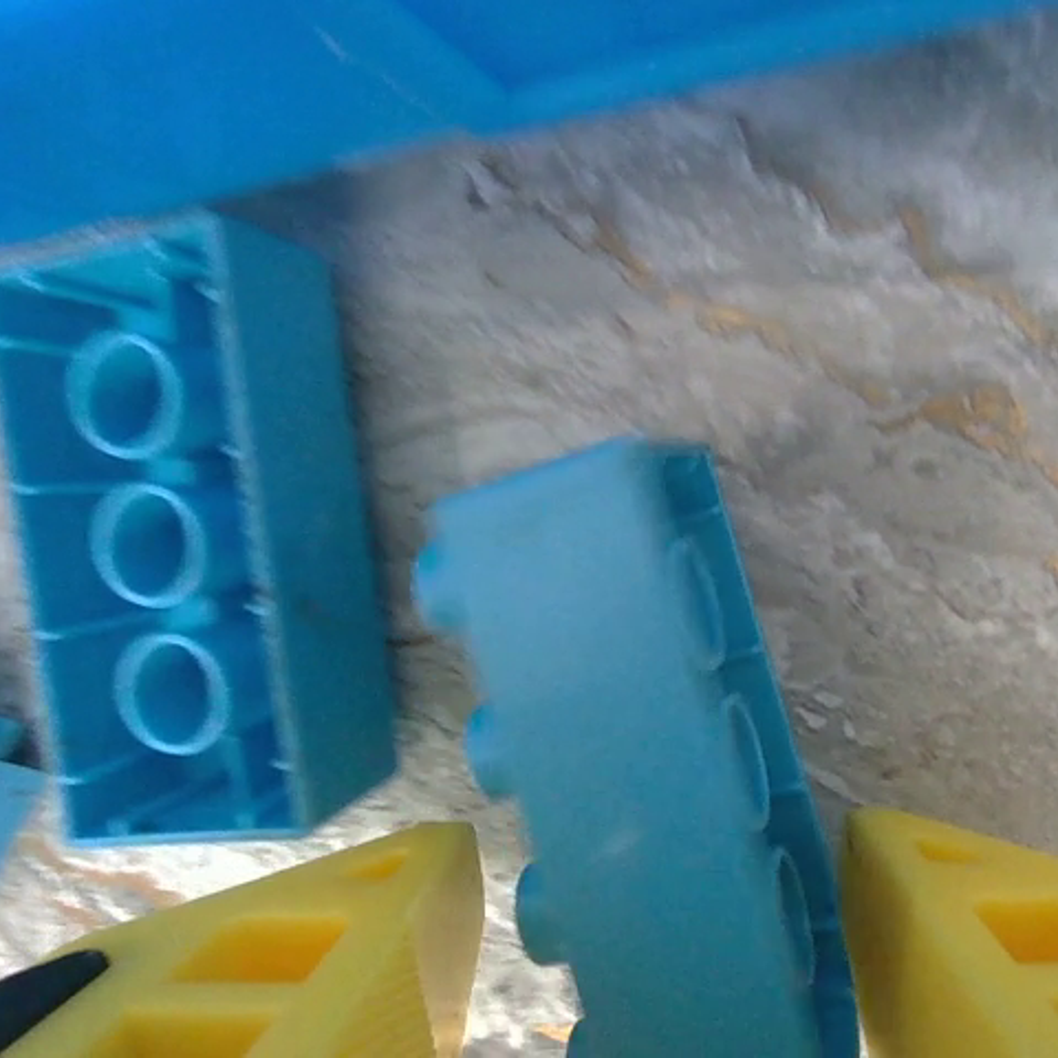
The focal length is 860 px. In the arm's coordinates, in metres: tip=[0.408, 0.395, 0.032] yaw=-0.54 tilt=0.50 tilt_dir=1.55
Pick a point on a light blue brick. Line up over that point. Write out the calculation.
Light blue brick: pixel (627, 728)
Going straight down, the gripper lands at: (660, 855)
Error right in the picture ~ 0.004 m
Error up in the picture ~ 0.020 m
Picture right, in the arm's axes = (cos(yaw), sin(yaw)) = (cos(-0.54), sin(-0.54)) = (0.858, -0.514)
Picture up, in the arm's axes = (-sin(yaw), cos(yaw)) = (0.514, 0.858)
Move = error right * picture right + error up * picture up = 0.004 * (0.858, -0.514) + 0.020 * (0.514, 0.858) = (0.014, 0.015) m
Goal = tip + move = (0.408, 0.395) + (0.014, 0.015) = (0.422, 0.410) m
Length of the move = sqrt(0.014**2 + 0.015**2) = 0.021 m
Already lined up (within 0.02 m)? 0.021 >= 0.02, so no
